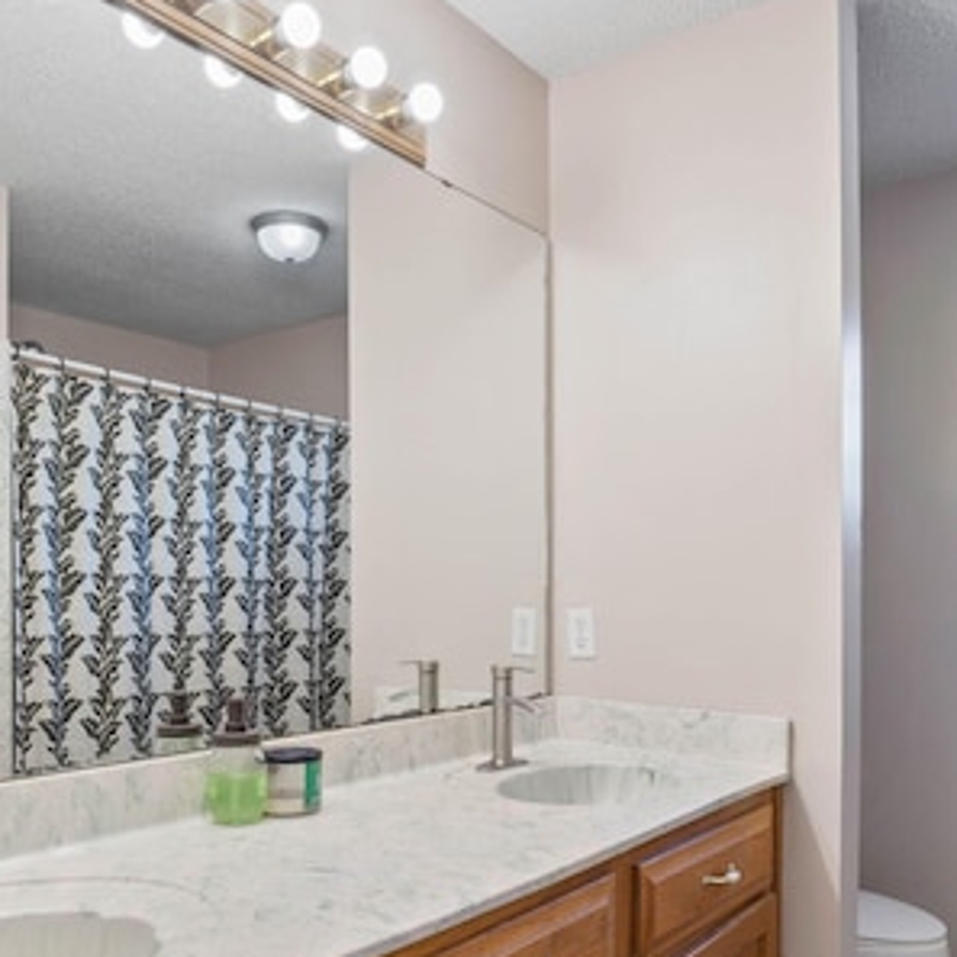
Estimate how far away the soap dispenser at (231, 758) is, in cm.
144.4
